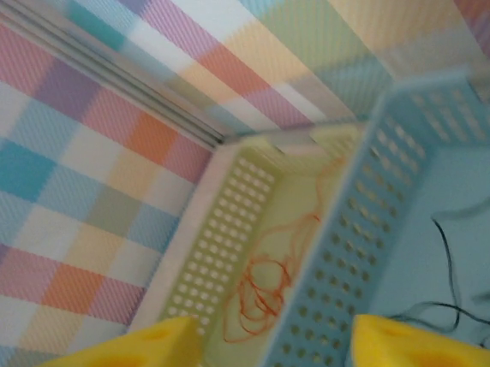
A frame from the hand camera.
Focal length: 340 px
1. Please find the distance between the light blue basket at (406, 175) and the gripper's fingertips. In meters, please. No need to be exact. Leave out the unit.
0.23
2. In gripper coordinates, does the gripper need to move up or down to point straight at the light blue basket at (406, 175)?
down
